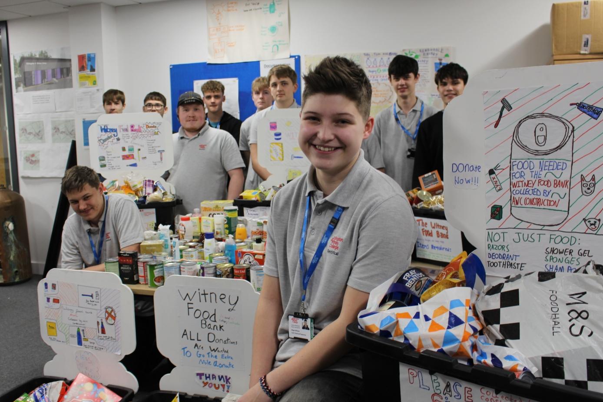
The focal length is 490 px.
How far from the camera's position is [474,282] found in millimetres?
1111

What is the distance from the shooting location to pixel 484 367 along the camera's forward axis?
824 mm

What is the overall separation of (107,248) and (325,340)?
5.99 ft

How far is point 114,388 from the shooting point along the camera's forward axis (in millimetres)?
2213

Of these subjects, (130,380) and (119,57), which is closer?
(130,380)

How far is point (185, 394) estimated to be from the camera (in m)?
2.09

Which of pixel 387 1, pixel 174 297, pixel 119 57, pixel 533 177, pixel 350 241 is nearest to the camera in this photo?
pixel 533 177

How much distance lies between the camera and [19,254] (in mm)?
5183

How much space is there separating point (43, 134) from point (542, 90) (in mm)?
5598

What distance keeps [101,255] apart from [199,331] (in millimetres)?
978

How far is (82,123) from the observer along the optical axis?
517cm

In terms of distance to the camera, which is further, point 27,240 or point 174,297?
point 27,240

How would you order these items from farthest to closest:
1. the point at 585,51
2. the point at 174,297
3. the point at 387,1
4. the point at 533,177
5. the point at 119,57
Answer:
the point at 119,57 > the point at 387,1 > the point at 585,51 > the point at 174,297 > the point at 533,177

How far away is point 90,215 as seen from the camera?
264 cm

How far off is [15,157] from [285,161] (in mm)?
4113

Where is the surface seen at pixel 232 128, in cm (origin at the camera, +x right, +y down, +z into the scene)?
(-62, -65, 441)

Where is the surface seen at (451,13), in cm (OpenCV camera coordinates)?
(128, -160, 418)

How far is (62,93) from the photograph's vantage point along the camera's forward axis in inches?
210

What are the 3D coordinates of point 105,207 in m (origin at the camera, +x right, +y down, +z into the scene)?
(-1.09, 0.04, 2.72)

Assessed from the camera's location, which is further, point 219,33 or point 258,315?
point 219,33

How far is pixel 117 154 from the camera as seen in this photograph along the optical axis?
11.4ft

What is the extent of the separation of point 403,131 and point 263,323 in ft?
7.40

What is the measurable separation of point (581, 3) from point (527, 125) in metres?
3.17
